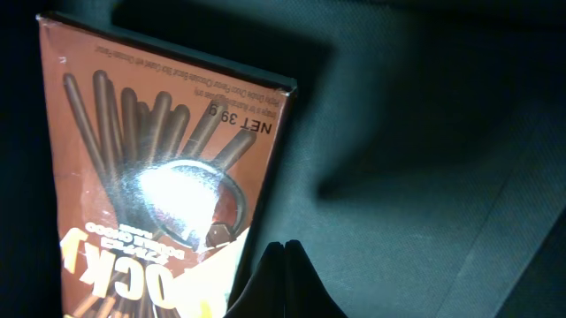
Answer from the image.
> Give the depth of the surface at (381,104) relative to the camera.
95 mm.
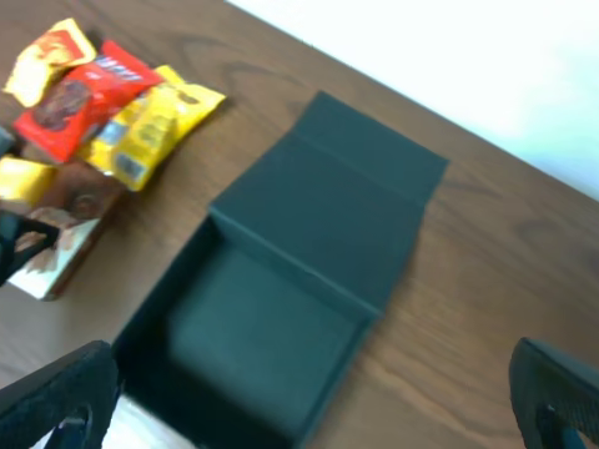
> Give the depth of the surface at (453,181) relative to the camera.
523 mm.
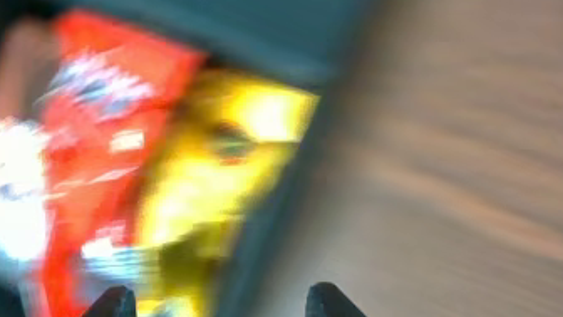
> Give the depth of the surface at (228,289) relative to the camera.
256 mm.
